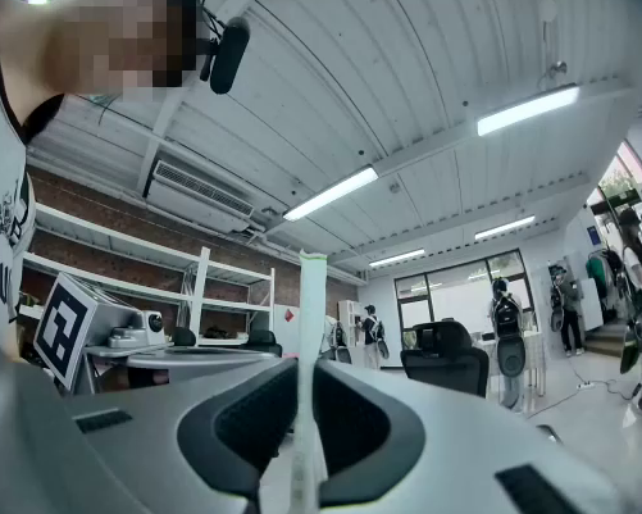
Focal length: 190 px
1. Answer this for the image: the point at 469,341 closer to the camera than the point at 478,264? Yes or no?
Yes.
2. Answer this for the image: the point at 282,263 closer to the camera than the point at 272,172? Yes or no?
No.
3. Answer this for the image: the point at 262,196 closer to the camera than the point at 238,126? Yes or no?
No.
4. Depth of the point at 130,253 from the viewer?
1.55 m.
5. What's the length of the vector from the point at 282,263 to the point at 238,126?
2.44 m.
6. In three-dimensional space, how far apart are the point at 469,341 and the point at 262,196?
2.40 m.
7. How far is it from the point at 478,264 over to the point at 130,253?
6.16 m.
